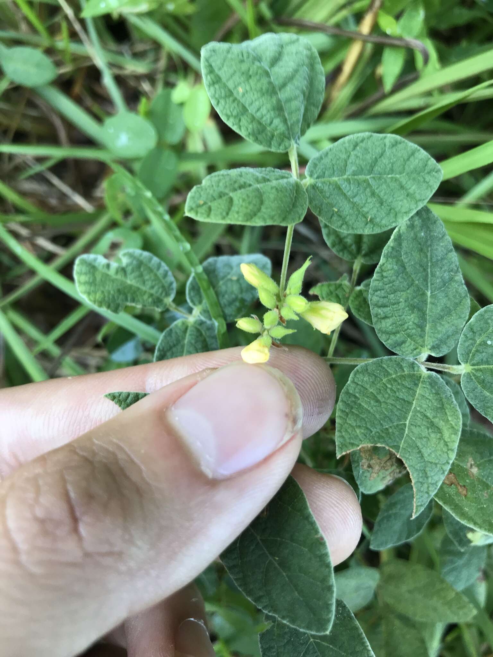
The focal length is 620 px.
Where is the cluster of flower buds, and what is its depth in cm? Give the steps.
Location: (283, 312)
Opposite edges: (237, 325), (341, 305)
Size in pixels = √((341 - 237)² + (325 - 305)²) = 106 px
Real size ≈ 1.4 cm
Depth = focal length · real size / size in pixels = 620 · 1.4 / 106 = 8.2 cm
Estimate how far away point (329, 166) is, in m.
0.086
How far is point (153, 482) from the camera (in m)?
0.084
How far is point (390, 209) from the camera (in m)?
0.082
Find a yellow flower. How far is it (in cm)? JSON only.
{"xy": [324, 315], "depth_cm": 8.5}
